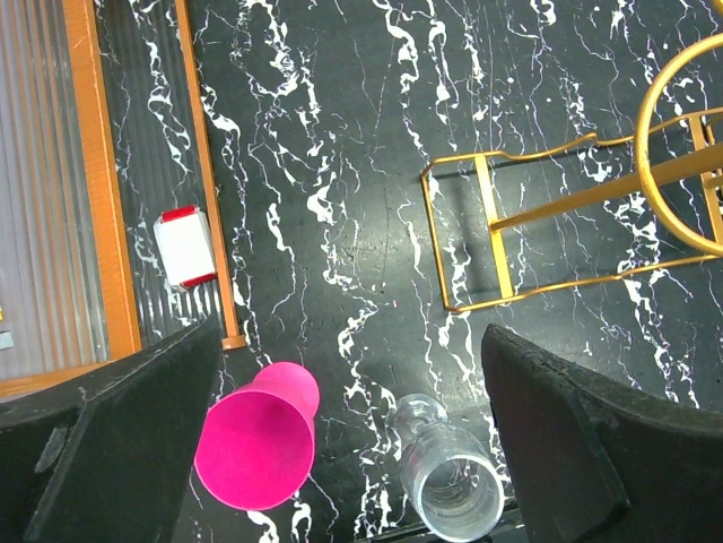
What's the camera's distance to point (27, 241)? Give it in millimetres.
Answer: About 344 mm from the camera.
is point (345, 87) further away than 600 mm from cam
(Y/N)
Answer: N
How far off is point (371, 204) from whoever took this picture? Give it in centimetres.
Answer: It's roughly 48.4 cm from the lens.
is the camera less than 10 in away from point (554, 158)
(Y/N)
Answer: N
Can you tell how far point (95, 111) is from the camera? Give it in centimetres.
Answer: Depth: 32.8 cm.
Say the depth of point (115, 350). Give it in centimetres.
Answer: 30.9 cm.
